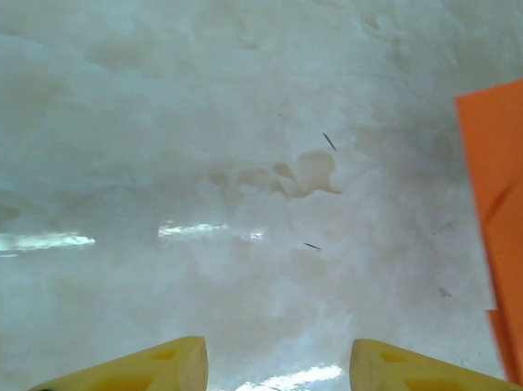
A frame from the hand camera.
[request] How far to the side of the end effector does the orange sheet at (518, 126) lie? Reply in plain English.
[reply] The off-center distance of the orange sheet from the gripper centerline is 94 mm right.
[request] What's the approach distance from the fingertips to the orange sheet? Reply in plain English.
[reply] The fingertips would draw even with the orange sheet after a forward move of 76 mm.
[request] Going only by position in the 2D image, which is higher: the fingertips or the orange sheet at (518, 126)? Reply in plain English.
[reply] In the 2D image, the orange sheet at (518, 126) appears higher than the fingertips.
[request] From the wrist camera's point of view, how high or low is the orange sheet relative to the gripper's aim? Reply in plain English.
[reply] In the gripper's frame, the orange sheet sits relative to its pointing line, up or down, at 44 mm up.
